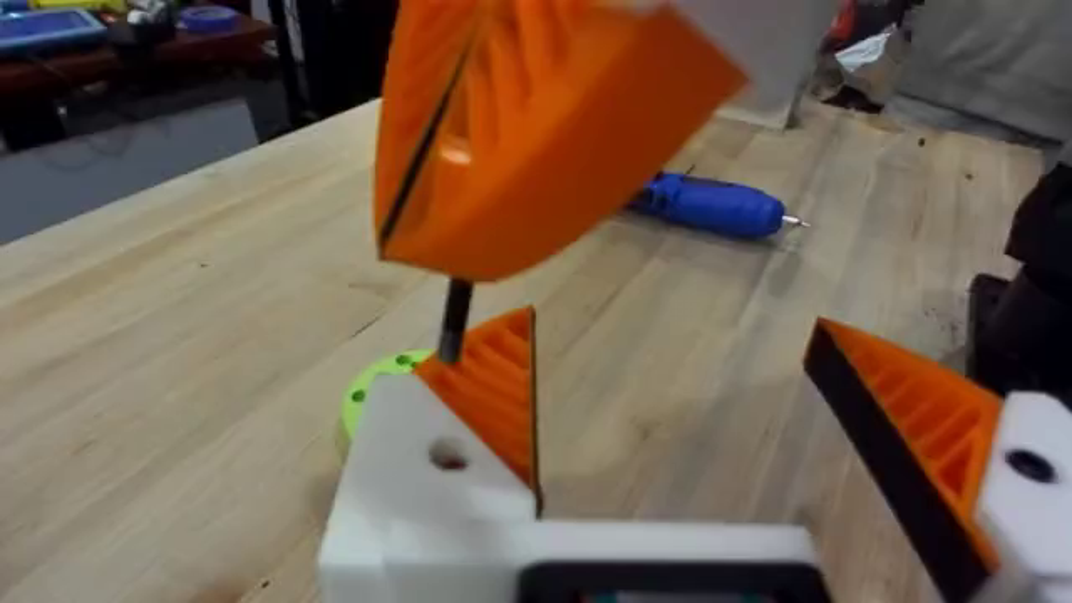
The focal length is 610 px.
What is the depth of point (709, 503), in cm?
34.0
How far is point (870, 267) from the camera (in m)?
0.541
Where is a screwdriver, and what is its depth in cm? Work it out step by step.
Position in the image: (716, 206)
Edge pixels: (716, 231), (727, 183)
Apparent size = √((727 - 716)² + (231 - 183)²) = 49 px
Real size ≈ 4.4 cm
Distance from the camera = focal length · real size / apparent size = 610 · 4.4 / 49 = 54.8 cm
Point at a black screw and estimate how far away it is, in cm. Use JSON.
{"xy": [1025, 461], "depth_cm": 11.0}
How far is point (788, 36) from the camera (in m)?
0.069
